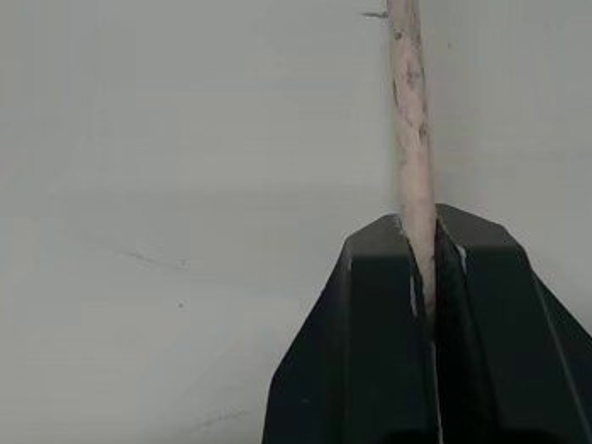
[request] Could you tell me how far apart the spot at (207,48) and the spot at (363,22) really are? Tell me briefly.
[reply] I get 26 millimetres.
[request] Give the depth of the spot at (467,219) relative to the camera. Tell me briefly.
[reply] Roughly 89 millimetres from the viewpoint.
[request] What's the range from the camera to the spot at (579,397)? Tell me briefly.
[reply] About 62 millimetres.
